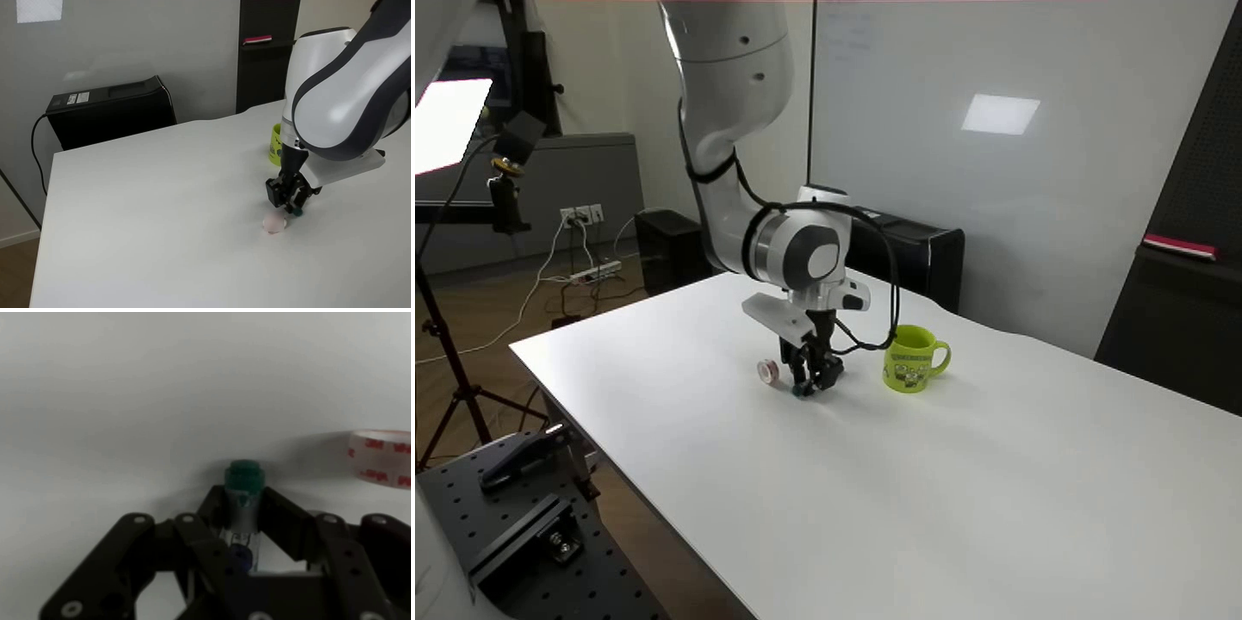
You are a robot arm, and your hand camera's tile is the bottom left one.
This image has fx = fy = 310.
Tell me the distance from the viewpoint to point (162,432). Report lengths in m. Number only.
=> 0.160
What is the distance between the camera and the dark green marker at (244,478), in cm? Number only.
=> 15.1
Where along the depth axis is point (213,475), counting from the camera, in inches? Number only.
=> 6.6
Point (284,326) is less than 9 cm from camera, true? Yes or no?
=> No
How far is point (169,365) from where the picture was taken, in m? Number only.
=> 0.152
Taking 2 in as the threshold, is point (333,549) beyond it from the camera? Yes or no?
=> Yes
